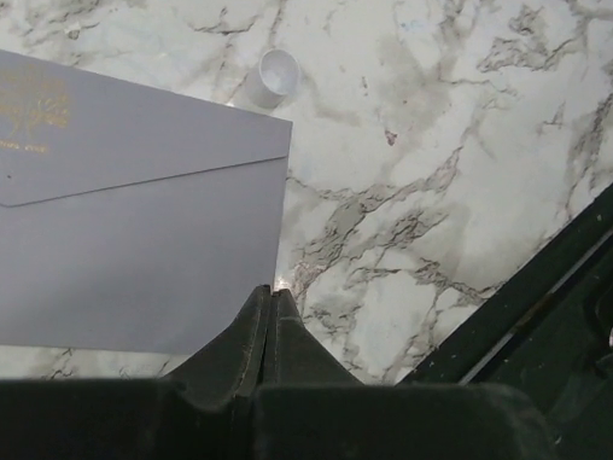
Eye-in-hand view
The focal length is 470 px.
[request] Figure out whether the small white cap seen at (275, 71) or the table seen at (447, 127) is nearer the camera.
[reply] the small white cap
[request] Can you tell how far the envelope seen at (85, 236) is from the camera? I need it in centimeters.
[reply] 18.5 centimeters
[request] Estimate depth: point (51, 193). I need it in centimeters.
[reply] 18.0 centimeters
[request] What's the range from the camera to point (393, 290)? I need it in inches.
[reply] 9.7 inches
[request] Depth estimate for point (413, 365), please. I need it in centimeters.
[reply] 24.7 centimeters
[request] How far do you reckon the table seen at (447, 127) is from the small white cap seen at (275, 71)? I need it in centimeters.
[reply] 10.5 centimeters
